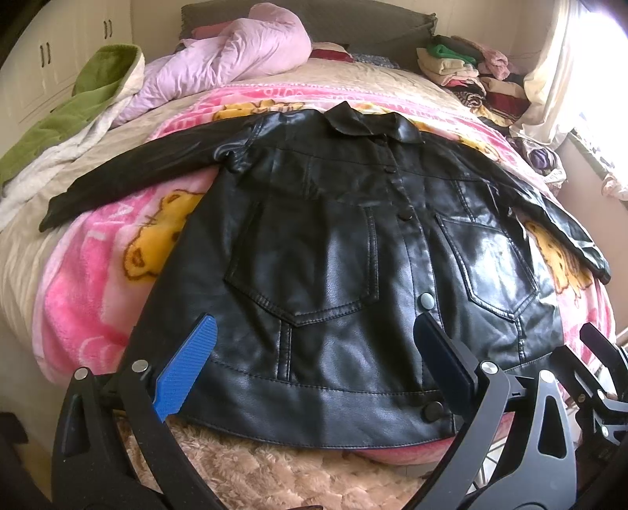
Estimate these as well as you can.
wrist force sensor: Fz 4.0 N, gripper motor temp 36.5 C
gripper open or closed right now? open
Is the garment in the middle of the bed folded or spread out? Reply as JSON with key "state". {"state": "spread out"}
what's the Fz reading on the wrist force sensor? The wrist force sensor reads Fz at 4.0 N.
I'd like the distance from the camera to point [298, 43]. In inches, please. 32.2 inches.
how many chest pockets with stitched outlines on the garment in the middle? two
